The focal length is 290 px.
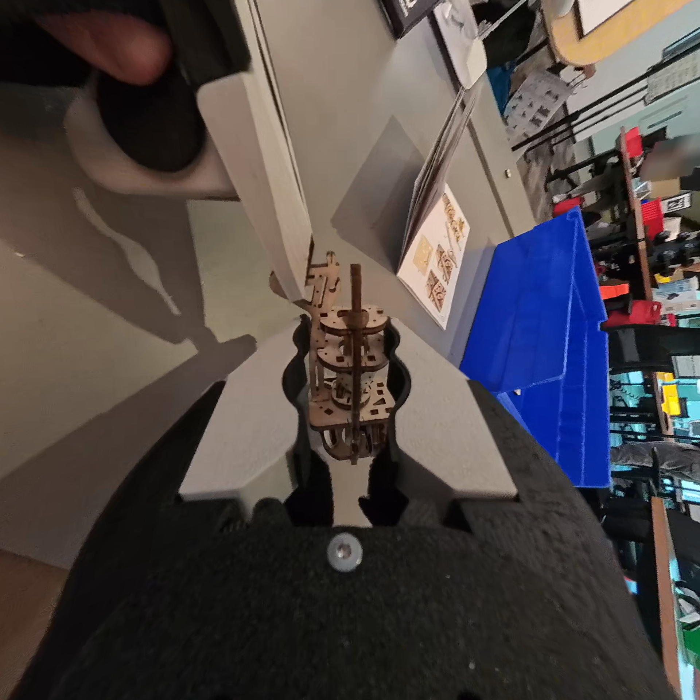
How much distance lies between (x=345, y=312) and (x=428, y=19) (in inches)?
18.32

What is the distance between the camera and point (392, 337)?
4.72 inches

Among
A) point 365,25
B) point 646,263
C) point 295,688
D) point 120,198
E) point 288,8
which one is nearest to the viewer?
point 295,688

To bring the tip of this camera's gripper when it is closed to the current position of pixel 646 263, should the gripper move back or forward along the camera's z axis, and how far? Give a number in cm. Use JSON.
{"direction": "forward", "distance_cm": 180.1}

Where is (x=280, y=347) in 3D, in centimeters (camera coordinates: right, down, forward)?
(-2.6, -0.1, 10.9)

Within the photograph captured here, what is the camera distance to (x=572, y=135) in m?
4.17

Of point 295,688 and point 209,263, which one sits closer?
point 295,688

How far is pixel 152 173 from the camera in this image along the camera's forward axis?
86 mm

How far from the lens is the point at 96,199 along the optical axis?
0.13m

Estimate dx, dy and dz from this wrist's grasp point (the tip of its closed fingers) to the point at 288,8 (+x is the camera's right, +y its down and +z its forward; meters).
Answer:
(-0.043, -0.229, 0.058)

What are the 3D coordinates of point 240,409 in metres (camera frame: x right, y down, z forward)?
(-0.031, 0.017, 0.083)

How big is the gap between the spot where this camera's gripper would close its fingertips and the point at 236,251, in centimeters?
7.7

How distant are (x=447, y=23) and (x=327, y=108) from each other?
0.34m

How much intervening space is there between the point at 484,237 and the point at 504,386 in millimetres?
252

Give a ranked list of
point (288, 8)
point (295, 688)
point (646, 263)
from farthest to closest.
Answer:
point (646, 263)
point (288, 8)
point (295, 688)

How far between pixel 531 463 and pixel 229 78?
0.11 m

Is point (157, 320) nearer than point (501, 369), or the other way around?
point (157, 320)

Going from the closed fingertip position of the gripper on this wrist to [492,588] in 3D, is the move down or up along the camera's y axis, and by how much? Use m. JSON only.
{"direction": "down", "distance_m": 0.052}

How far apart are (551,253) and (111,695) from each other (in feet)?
1.47

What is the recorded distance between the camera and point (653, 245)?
210.4 cm

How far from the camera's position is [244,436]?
7.5 centimetres

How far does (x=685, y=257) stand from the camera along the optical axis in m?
1.95

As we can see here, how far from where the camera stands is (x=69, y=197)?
121 millimetres

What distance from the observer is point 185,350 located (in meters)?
0.14

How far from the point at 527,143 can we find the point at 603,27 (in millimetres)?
1875

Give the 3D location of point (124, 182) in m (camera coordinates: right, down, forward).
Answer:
(-0.067, -0.050, 0.087)
